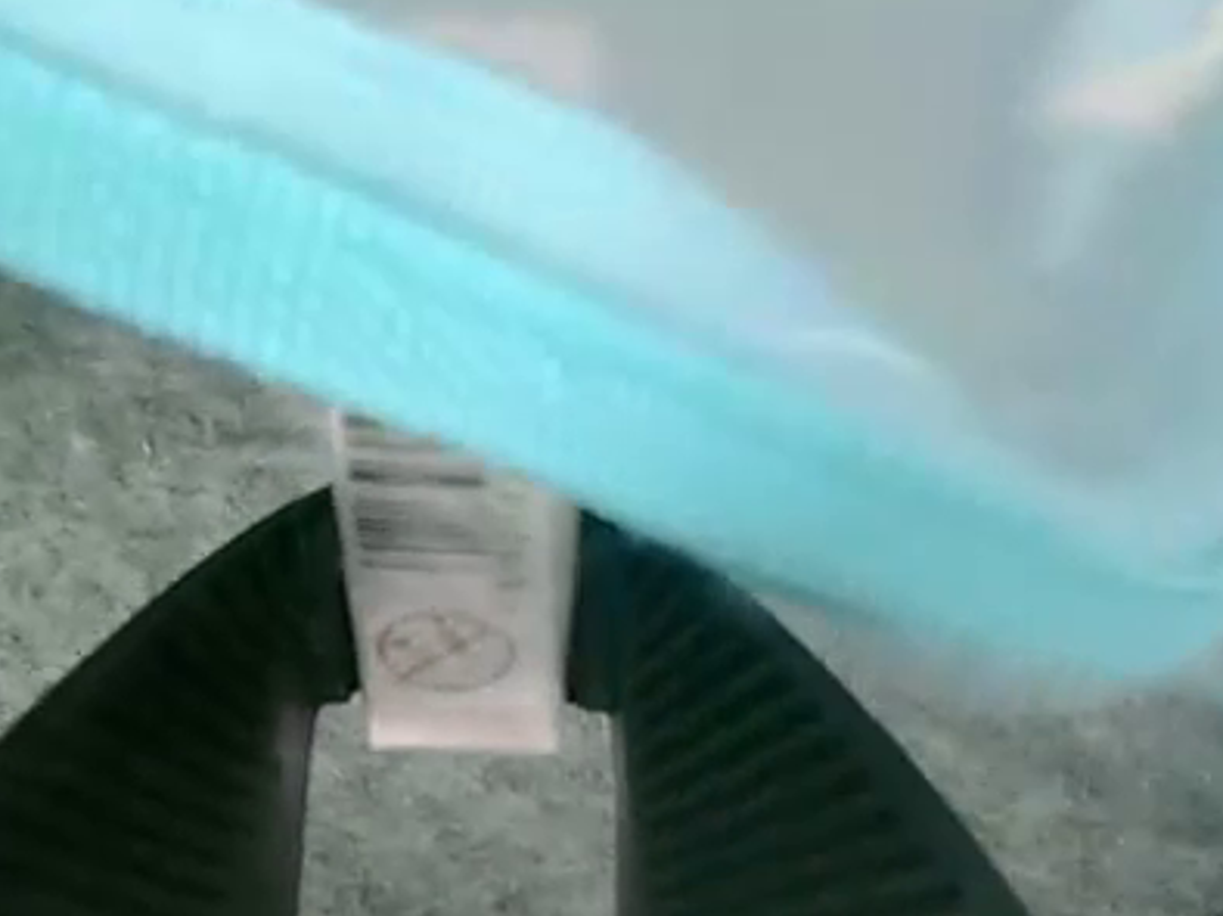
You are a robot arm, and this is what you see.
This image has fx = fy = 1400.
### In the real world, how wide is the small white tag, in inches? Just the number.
0.7

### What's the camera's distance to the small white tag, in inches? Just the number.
4.5

